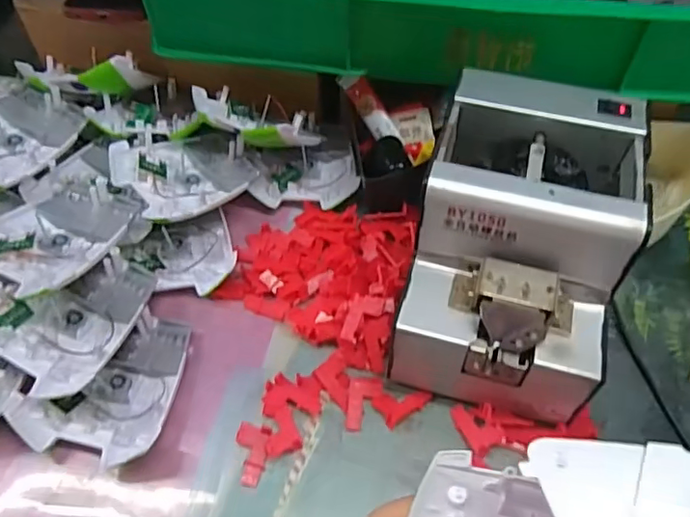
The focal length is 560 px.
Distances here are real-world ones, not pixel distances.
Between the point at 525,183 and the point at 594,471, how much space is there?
16.9 centimetres

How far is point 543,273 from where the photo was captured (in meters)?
0.33

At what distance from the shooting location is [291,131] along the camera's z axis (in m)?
0.45

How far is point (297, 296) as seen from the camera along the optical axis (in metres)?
0.43

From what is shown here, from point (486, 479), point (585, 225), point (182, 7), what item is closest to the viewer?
point (486, 479)

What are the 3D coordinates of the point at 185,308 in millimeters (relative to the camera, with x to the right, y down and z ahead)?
(-123, 38, 438)

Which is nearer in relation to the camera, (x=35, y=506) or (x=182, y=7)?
(x=35, y=506)

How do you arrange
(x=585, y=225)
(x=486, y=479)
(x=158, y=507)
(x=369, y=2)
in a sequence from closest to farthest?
(x=486, y=479)
(x=585, y=225)
(x=158, y=507)
(x=369, y=2)

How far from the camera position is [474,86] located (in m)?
0.37

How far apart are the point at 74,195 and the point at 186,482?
0.24 meters

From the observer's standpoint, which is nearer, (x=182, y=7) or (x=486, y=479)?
(x=486, y=479)

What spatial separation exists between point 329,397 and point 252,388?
0.188ft

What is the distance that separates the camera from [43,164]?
0.45 m

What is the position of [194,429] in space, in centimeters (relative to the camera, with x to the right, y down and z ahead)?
(-10.4, 11.9, 39.3)

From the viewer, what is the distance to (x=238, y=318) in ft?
1.43

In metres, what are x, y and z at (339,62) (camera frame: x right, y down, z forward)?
(-0.004, -0.154, 0.441)

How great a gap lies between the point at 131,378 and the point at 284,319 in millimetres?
114

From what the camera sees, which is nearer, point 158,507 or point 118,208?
point 158,507

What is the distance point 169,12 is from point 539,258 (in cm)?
33.3

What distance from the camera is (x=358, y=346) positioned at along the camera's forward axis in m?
0.41

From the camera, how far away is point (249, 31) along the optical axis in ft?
1.46

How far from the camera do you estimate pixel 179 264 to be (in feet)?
1.49

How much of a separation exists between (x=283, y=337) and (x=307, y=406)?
2.34 inches
